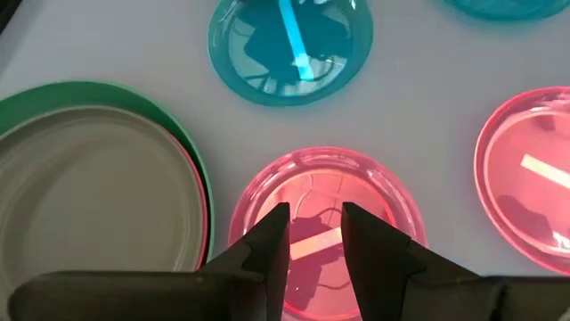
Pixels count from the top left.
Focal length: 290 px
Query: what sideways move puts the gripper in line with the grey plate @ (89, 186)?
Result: left 7 in
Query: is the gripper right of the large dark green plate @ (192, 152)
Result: yes
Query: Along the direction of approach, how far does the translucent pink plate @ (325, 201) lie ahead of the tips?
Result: approx. 4 in
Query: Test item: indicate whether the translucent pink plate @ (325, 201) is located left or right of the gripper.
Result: right
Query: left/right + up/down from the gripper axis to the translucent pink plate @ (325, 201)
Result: right 1 in and down 2 in
